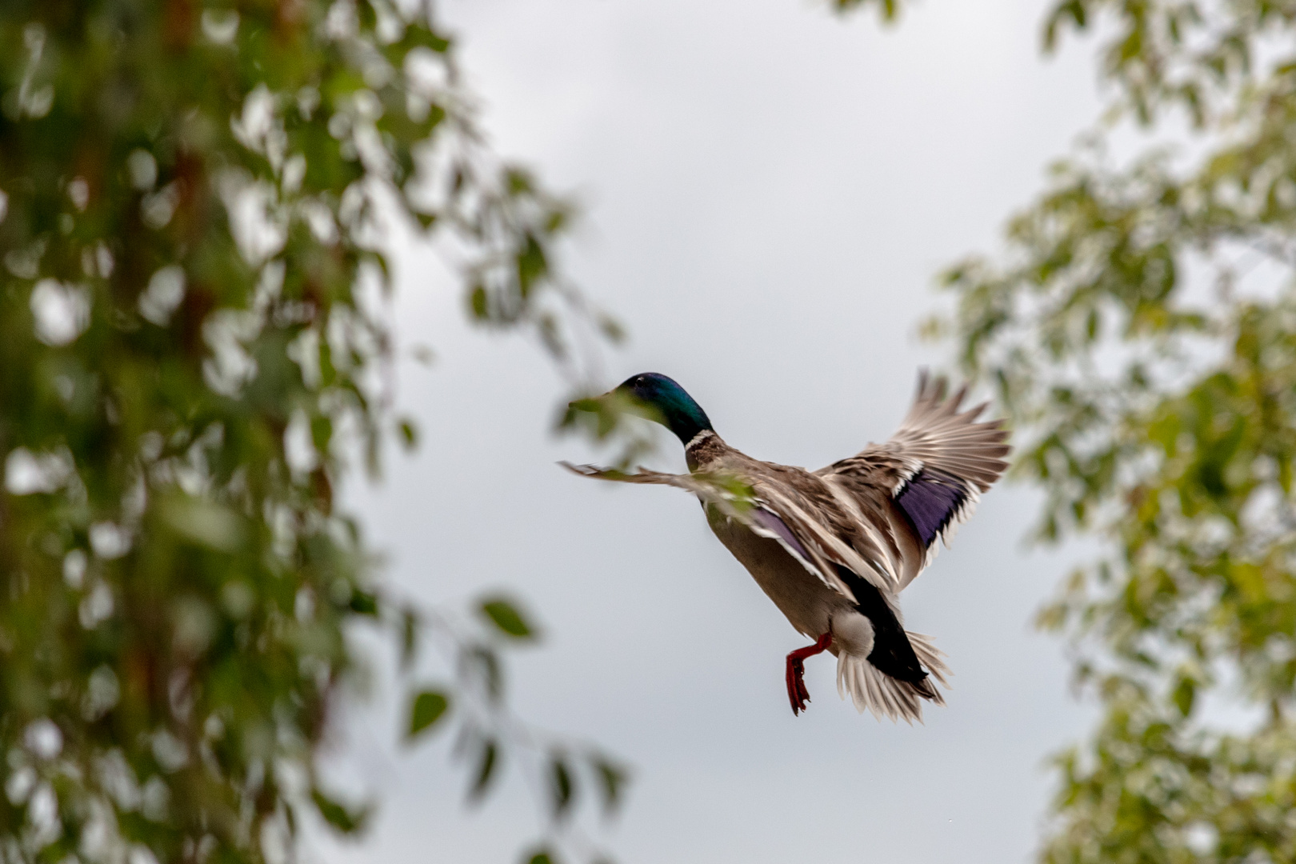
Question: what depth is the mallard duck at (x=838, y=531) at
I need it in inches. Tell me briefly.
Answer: Measured from the camera, the mallard duck at (x=838, y=531) is 89.2 inches away.

